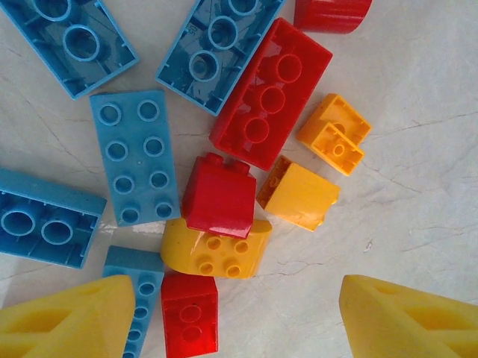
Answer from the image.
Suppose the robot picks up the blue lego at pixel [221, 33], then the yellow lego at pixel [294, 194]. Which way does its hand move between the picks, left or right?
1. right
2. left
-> 1. right
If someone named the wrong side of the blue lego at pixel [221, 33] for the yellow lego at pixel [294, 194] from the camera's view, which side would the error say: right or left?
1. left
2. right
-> 1. left
